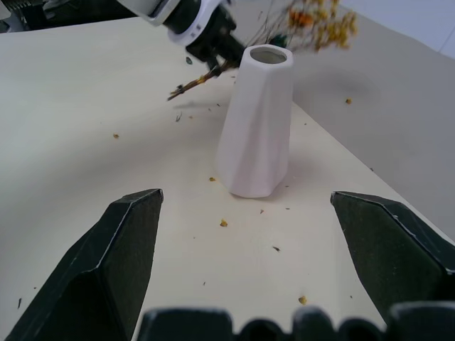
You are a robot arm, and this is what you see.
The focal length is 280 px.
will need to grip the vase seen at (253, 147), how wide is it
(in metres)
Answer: approx. 0.060 metres
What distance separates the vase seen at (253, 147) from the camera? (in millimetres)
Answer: approx. 259 millimetres
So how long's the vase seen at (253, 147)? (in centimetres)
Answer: approx. 14.8 centimetres
